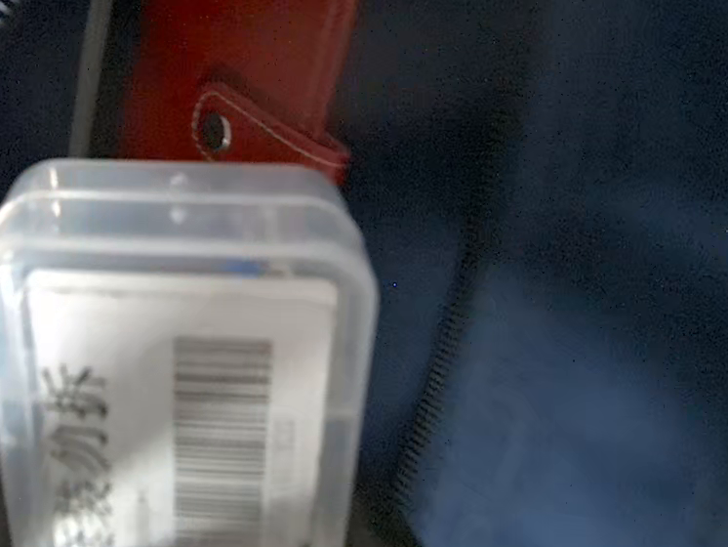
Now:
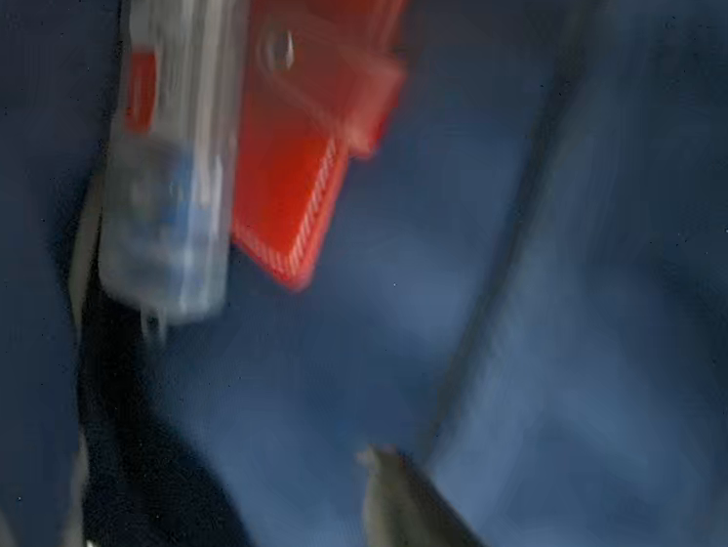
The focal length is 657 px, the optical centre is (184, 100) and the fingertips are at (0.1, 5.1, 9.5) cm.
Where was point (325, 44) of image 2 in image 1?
[262, 125]
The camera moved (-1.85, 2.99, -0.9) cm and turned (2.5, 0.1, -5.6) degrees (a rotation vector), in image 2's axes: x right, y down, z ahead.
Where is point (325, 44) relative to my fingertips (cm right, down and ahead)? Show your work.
Match in image 1: (262, 125)
Lens distortion: small
With the camera's turn undone = (262, 125) rotated by (-2.5, -0.1, 5.6) degrees = (257, 161)
Parallax in y = 161 - 44 = 117 px
Pixels from centre = 161 - 100 = 61 px
Depth = (focal length × move down - pixels from centre × move ahead) / parallax = (657 × 2.99 - 61 × (-0.9)) / 117 = (1964.43 - (-54.9)) / 117 = 2019.33 / 117 = 17.3 cm
Right of the camera = (x - centre x) × depth / focal length = (325 - 184) × 17.3 / 657 = 3.7 cm
Down from the camera = (y - centre y) × depth / focal length = (44 - 100) × 17.3 / 657 = -1.5 cm
Offset = (right, down, depth) - fingertips = (3.7, -1.5, 17.3) - (0.1, 5.1, 9.5) = (3.6, -6.6, 7.8) cm
Between the fingers? no
